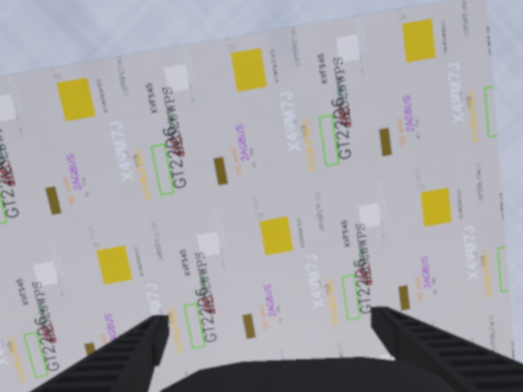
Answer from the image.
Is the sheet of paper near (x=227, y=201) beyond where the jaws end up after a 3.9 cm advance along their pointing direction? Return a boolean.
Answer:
true
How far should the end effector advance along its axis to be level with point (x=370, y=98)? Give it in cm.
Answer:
7.7 cm.
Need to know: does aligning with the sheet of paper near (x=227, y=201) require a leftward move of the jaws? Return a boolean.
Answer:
true
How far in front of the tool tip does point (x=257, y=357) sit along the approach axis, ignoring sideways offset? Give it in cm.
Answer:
8.0 cm ahead.
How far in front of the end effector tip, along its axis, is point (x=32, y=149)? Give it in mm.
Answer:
Roughly 74 mm ahead of the tips.
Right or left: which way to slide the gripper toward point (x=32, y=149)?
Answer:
Left!
